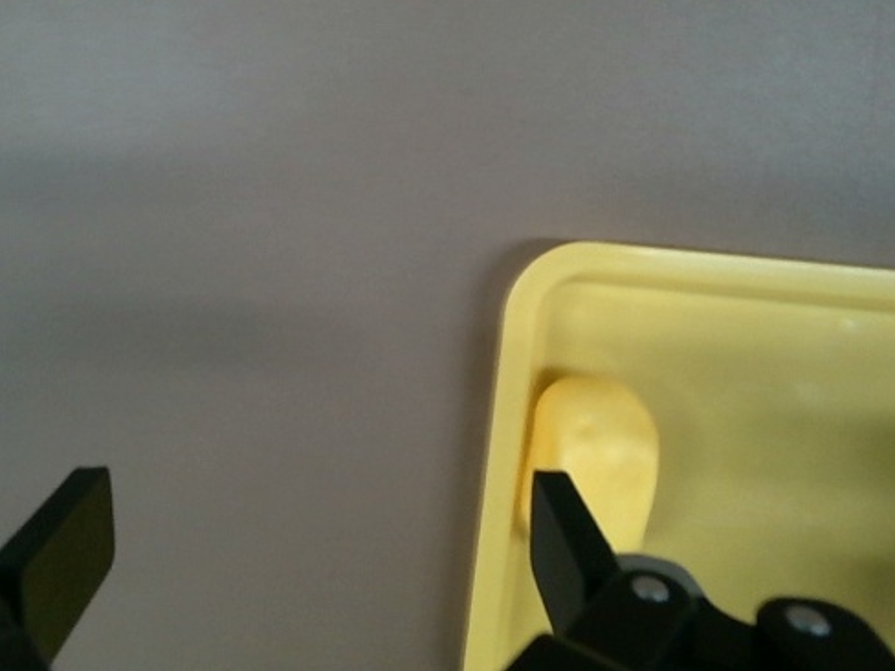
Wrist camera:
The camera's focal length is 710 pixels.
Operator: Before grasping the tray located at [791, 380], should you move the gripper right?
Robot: yes
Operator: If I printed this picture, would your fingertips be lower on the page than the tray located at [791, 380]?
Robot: yes
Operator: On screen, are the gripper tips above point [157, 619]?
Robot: yes
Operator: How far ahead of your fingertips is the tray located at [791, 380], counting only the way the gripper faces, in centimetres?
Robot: 16.5 cm
